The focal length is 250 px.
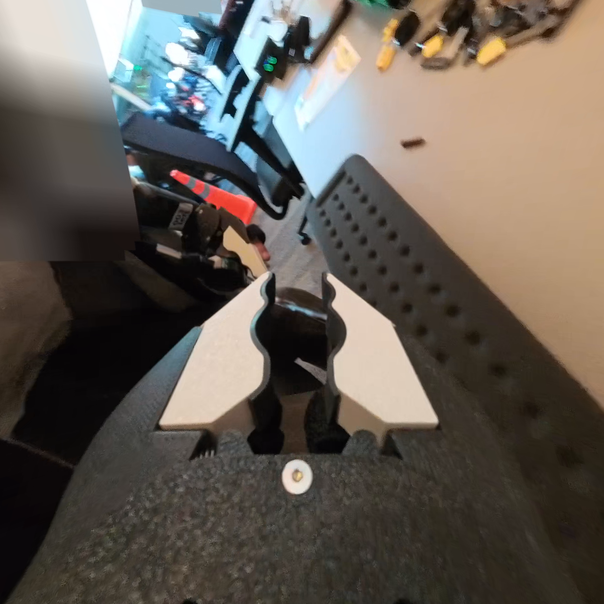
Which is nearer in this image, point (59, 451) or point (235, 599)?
point (235, 599)

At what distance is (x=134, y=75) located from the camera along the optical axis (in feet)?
13.27

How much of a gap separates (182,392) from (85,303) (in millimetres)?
291

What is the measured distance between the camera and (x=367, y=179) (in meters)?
0.27

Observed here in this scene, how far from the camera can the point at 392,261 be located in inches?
8.53

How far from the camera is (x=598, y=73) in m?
0.16

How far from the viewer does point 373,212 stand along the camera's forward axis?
10.05 inches

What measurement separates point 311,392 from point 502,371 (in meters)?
0.15

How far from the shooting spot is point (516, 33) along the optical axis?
208 millimetres

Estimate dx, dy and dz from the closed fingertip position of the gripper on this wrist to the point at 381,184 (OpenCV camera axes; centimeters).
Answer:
(8.1, -10.3, 10.2)

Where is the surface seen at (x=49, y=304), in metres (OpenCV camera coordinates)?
(-0.248, 0.002, 0.249)

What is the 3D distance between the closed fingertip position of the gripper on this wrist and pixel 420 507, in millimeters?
121

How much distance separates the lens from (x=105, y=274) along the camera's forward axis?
29.7cm

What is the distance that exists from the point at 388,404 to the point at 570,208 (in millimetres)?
187

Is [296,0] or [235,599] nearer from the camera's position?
[235,599]

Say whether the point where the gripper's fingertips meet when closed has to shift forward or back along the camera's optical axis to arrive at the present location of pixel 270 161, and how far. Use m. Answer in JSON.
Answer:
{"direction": "forward", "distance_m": 0.752}

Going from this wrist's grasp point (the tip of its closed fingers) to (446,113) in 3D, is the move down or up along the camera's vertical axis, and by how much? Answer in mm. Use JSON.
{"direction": "up", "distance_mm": 165}

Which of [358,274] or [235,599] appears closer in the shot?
[235,599]

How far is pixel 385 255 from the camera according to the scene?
224 millimetres

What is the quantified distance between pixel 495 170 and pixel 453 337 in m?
0.14

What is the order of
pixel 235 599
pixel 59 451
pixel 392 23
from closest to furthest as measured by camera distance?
pixel 235 599 < pixel 59 451 < pixel 392 23

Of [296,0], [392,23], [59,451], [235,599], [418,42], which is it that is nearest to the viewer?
[235,599]

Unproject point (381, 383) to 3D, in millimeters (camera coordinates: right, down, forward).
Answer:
(23, 23, 73)

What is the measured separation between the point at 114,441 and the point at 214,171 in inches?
41.81

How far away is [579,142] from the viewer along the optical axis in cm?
16.1

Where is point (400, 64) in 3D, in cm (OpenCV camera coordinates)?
(12.1, -29.1, 31.1)

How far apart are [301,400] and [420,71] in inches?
14.66
